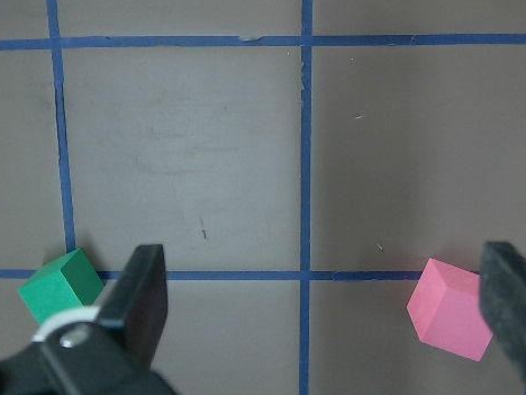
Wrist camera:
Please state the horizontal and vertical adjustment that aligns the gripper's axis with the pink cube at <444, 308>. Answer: To center the pink cube at <444, 308> on the tool axis, the gripper moves 12.5 centimetres to the right and 18.5 centimetres down.
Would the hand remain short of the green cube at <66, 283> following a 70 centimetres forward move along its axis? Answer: no
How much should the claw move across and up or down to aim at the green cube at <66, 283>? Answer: Approximately 21.8 centimetres to the left and 16.8 centimetres down.
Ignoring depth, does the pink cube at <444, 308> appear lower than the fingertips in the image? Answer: Yes.
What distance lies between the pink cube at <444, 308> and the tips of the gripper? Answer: Around 35.8 centimetres to the pink cube at <444, 308>.
